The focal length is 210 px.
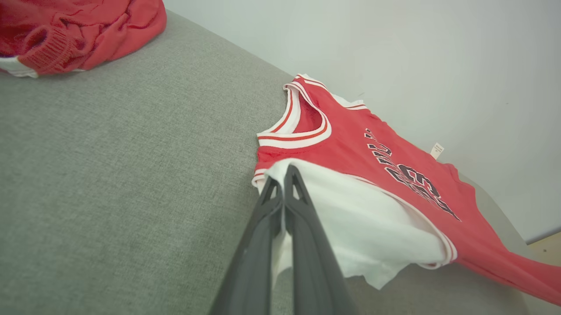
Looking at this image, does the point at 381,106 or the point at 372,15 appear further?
the point at 381,106

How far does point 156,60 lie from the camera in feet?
0.800

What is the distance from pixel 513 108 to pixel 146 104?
909mm

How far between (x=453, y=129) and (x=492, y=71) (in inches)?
7.06

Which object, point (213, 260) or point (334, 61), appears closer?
point (213, 260)

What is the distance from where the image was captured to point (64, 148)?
5.68 inches

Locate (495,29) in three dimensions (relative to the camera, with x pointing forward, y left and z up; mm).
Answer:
(474, -516, 326)

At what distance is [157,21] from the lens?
0.277 m

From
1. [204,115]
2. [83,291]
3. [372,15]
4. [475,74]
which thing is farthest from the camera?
[475,74]

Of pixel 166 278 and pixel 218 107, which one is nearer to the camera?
pixel 166 278

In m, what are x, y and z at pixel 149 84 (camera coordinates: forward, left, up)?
(0.213, 0.130, 0.083)

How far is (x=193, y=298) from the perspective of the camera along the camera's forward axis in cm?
13.0

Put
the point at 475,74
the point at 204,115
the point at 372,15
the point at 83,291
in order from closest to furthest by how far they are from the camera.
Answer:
the point at 83,291 < the point at 204,115 < the point at 372,15 < the point at 475,74

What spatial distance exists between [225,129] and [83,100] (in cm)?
11.8

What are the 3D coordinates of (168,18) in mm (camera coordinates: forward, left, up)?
(343, 180, 243)

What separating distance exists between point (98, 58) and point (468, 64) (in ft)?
2.484

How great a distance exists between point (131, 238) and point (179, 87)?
0.533 feet

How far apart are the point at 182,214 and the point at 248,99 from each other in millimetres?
168

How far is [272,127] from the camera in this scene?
0.251 metres

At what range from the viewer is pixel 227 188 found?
18.1cm

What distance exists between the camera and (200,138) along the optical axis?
0.650 feet

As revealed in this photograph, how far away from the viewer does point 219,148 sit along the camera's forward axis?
0.659ft

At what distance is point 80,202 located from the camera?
0.132 metres
